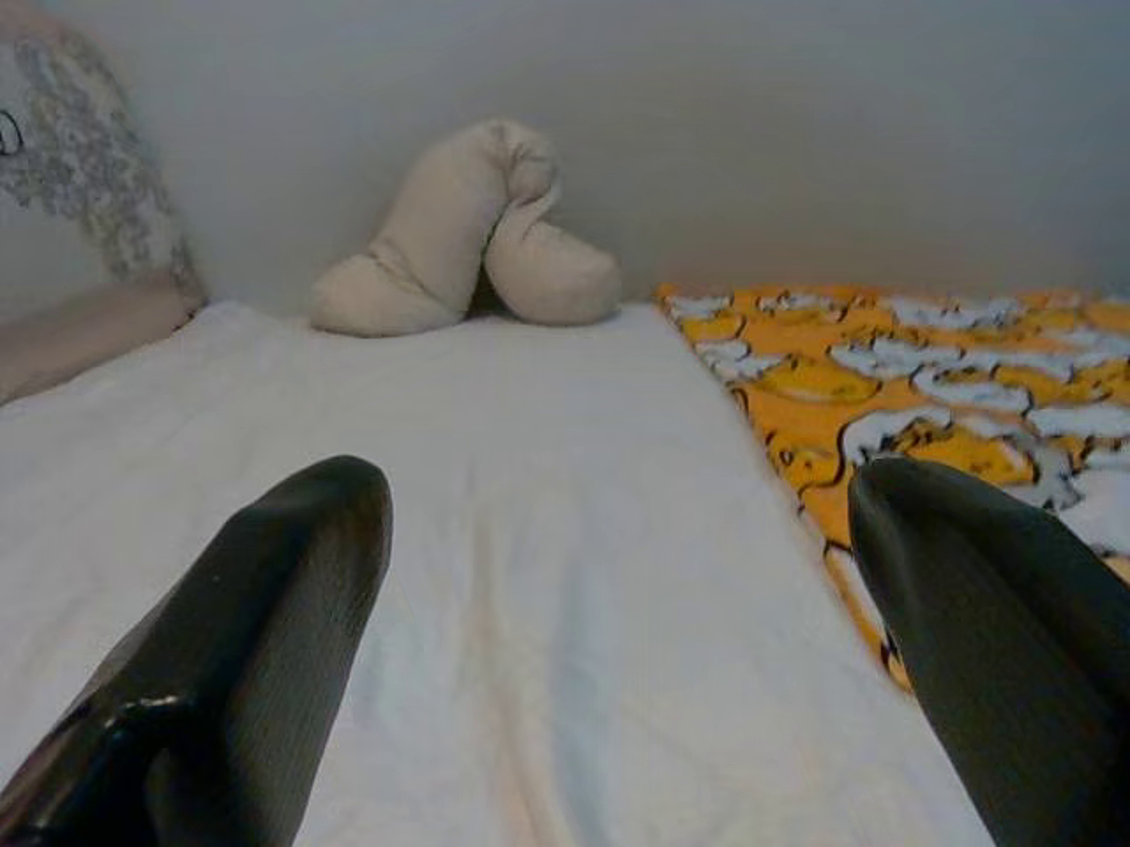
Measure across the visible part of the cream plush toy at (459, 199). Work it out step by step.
True size: about 25.3 cm
Edges: (455, 135), (466, 311)
Size in the image = sqrt((466 - 455)^2 + (311 - 135)^2) = 176 px
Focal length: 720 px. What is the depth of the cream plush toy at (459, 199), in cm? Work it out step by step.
Distance from the camera = focal length * true size / size in the image = 720 * 25.3 / 176 = 103.5 cm
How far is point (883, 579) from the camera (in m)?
0.095
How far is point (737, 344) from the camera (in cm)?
89.4
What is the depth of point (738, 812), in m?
0.286
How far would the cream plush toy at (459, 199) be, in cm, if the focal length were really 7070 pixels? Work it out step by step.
Distance from the camera = focal length * true size / size in the image = 7070 * 25.3 / 176 = 1016.3 cm
